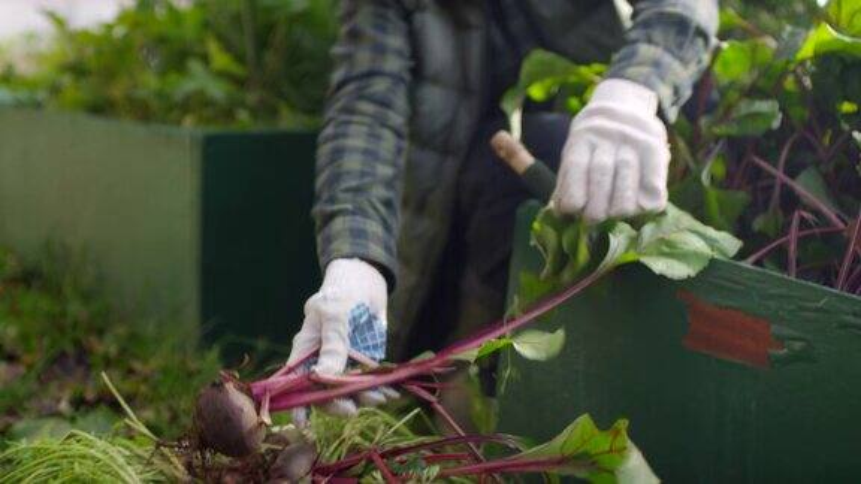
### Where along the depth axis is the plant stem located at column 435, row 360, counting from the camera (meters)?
1.616 m

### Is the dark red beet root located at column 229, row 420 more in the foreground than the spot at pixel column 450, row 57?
Yes

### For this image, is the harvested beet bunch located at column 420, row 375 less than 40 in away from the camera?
No

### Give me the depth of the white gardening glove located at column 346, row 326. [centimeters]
169.6 cm

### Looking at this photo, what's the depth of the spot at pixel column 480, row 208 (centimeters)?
209.2 cm

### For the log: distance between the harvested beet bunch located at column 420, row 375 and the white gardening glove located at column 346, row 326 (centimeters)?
9.1 cm

